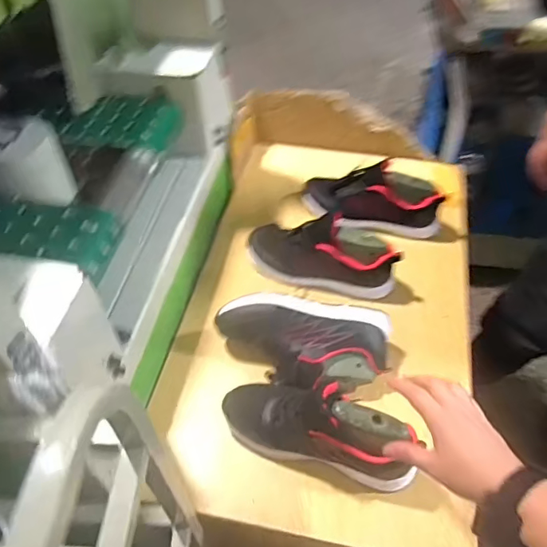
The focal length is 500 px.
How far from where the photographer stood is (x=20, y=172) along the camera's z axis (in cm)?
69.5

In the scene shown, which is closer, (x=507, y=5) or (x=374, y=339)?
(x=374, y=339)

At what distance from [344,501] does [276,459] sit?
0.107 m

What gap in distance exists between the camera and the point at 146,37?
0.866 metres

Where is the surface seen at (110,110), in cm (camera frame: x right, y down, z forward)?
(-27.3, -27.3, 83.7)

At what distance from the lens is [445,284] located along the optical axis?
893mm

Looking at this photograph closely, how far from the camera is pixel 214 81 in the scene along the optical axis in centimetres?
90.3

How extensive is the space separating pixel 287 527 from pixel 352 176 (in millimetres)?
633

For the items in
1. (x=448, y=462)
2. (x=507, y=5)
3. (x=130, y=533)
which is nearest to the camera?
(x=130, y=533)

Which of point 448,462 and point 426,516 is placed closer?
point 448,462

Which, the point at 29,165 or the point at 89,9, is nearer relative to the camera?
the point at 29,165

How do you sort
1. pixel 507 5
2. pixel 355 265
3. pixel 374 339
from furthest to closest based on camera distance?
pixel 507 5
pixel 355 265
pixel 374 339

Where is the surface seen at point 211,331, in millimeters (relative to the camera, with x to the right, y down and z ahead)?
(-102, 96, 828)

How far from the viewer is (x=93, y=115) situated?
0.827 metres

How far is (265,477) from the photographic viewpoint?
68.7 cm

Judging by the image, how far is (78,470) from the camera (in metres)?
0.262

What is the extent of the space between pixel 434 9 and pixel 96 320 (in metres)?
1.073

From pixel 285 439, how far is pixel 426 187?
0.529 meters

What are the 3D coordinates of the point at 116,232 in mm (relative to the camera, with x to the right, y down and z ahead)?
(-215, -56, 685)

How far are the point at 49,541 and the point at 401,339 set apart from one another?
0.664 meters

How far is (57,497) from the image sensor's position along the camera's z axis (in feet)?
0.791

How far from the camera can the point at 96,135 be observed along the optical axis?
0.796m

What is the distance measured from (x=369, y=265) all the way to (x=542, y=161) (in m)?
0.382
